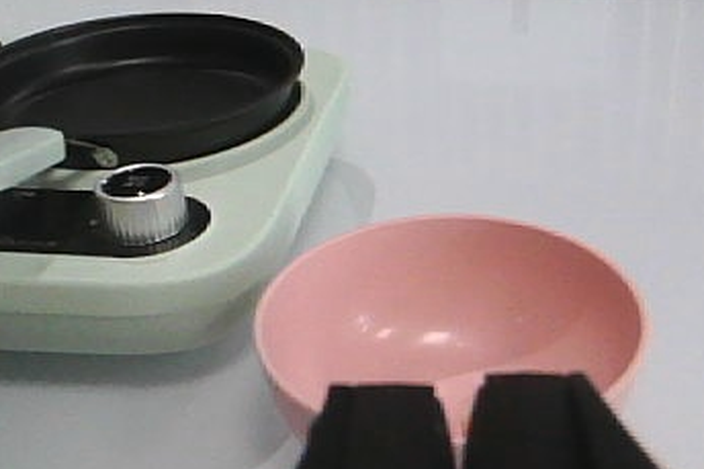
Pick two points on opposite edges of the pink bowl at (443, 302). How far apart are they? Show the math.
Actual size: about 13.0 cm
Edges: (256, 329), (647, 329)
Size in pixels = 647 - 256 = 391 px
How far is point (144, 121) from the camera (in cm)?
49.4
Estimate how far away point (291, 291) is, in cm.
36.0
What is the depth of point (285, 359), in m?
0.343
